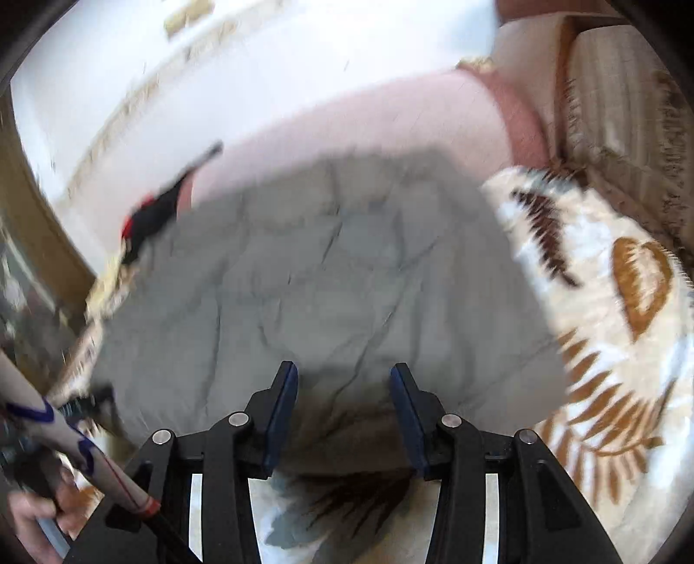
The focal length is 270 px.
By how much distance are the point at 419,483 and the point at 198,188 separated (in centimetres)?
62.2

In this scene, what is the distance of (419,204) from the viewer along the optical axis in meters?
0.20

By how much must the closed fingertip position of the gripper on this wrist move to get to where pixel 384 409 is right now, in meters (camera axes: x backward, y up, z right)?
(-0.005, -0.022, 0.021)

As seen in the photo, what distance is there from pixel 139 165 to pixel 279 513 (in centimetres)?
104.1

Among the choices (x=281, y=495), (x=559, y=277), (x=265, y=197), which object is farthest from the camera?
(x=265, y=197)

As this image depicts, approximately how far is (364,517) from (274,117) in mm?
813

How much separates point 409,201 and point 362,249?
0.07 meters

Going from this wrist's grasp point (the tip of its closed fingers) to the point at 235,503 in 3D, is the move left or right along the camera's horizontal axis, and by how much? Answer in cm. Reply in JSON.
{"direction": "left", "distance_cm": 2.5}

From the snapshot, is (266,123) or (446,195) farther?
(266,123)

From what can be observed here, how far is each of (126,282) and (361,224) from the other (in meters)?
0.77

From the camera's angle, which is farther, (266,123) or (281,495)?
(266,123)

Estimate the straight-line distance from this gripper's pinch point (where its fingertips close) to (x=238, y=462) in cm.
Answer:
7.7

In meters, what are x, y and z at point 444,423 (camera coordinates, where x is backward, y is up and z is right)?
(-0.070, -0.037, 0.031)

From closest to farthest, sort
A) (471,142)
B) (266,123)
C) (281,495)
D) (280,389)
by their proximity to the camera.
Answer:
(280,389) < (281,495) < (471,142) < (266,123)

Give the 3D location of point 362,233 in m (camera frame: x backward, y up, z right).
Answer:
(-0.197, 0.050, 0.015)

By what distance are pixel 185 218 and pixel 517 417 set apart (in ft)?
1.24

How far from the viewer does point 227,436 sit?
0.210 feet

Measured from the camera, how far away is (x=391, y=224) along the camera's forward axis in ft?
0.64

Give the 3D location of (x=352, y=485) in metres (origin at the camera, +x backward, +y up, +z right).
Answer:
(-0.159, -0.134, 0.007)

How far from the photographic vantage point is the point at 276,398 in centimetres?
8.8

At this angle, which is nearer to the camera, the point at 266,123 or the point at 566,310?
the point at 566,310

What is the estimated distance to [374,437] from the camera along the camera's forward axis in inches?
5.07

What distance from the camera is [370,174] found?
241 millimetres

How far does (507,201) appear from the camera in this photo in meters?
0.31

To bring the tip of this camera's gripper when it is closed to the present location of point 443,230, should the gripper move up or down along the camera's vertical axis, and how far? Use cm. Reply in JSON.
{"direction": "up", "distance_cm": 8.7}

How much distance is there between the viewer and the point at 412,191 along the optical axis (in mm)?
216

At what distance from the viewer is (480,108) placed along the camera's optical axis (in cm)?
32.6
